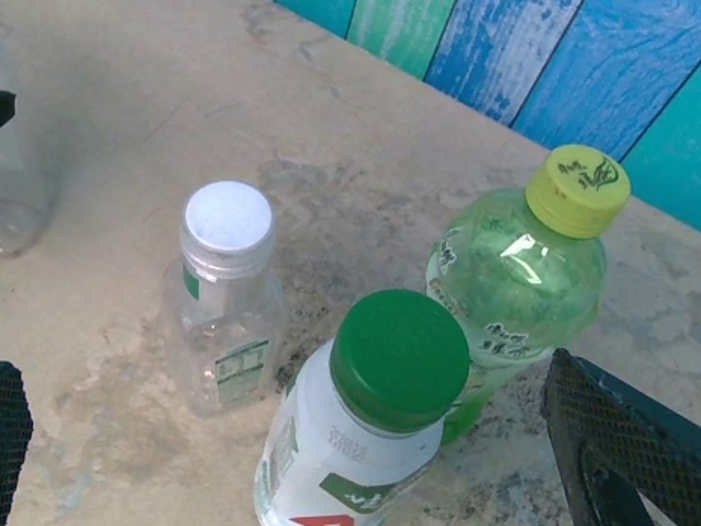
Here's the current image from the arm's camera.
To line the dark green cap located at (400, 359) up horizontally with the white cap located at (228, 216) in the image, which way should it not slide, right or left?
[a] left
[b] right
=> b
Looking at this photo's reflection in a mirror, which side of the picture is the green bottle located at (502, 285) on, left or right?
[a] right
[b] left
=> b
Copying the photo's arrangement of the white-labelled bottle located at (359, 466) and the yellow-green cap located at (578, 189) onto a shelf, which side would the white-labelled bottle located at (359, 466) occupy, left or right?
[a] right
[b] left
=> b
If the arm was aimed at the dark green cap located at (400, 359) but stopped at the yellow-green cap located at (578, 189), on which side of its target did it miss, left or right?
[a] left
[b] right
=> b
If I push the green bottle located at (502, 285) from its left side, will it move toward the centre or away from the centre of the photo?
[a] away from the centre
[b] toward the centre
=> a
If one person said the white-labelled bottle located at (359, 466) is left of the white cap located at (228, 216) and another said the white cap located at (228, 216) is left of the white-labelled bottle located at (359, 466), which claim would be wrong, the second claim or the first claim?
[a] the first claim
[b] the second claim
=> a
